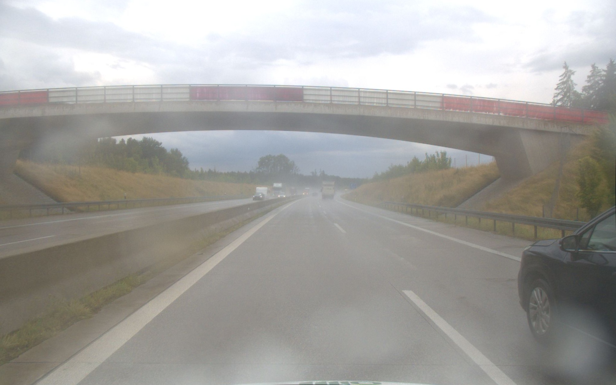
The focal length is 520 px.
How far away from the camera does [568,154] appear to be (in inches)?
1332

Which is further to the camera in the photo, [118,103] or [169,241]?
[118,103]

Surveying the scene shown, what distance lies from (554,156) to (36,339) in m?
37.4

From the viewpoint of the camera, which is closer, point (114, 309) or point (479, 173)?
point (114, 309)

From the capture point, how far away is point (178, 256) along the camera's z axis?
12.3 meters

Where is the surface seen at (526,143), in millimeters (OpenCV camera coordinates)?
(15181, -3077, 36842)

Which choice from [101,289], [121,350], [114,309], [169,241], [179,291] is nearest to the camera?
[121,350]

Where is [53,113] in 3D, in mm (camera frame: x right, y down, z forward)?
(-18067, -5061, 36022)

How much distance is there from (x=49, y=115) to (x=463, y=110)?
2903 cm

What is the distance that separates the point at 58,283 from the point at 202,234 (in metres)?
9.30

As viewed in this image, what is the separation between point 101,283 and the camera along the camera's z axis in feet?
24.5

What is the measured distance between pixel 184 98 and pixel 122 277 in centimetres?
3034

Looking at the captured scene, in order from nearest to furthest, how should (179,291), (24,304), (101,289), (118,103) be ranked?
1. (24,304)
2. (101,289)
3. (179,291)
4. (118,103)

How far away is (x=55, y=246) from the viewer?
6.69 metres

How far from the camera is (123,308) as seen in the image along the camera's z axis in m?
7.31

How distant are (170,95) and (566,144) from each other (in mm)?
28119

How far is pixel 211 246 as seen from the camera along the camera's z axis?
14.7 metres

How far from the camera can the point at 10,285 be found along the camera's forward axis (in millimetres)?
5569

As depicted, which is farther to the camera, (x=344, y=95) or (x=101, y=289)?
(x=344, y=95)

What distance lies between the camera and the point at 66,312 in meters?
5.90

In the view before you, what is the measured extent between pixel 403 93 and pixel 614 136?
1854 cm

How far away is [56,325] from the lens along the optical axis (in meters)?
5.64

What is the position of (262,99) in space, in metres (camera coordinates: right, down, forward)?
(-3.56, -6.02, 36.42)
